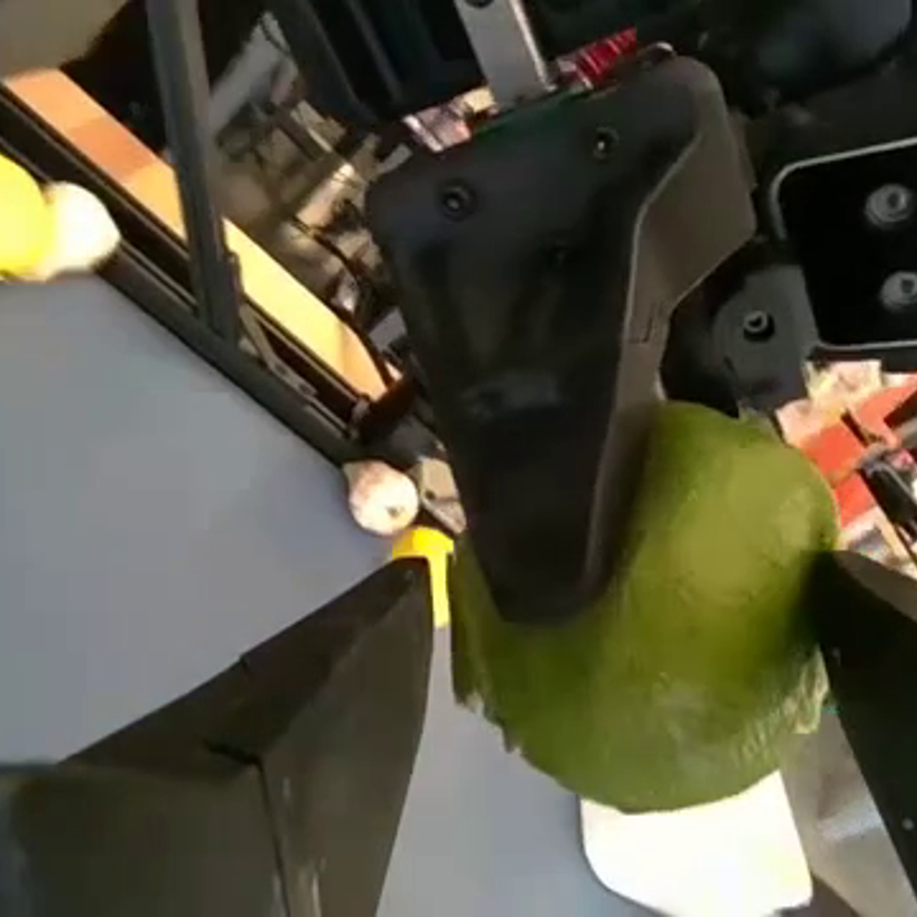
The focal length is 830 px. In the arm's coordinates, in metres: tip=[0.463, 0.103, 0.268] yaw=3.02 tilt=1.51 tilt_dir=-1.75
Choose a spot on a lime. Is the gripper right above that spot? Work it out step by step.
Lime: pixel (668, 612)
Going straight down, the gripper lands at: (613, 603)
Offset right in the image ≈ -0.004 m
Offset up in the image ≈ -0.016 m
Image right, in the arm's axes = (cos(yaw), sin(yaw)) = (cos(3.02), sin(3.02)) = (-0.993, 0.121)
Image up, in the arm's axes = (-sin(yaw), cos(yaw)) = (-0.121, -0.993)
Move = offset right × image right + offset up × image up = -0.004 × (-0.993, 0.121) + (-0.016) × (-0.121, -0.993) = (0.006, 0.015) m
Goal = tip + move = (0.463, 0.103) + (0.006, 0.015) = (0.469, 0.118) m
Distance to move = √(0.006² + 0.015²) = 0.016 m
Lined up (within 0.02 m)? 0.016 < 0.02, so yes
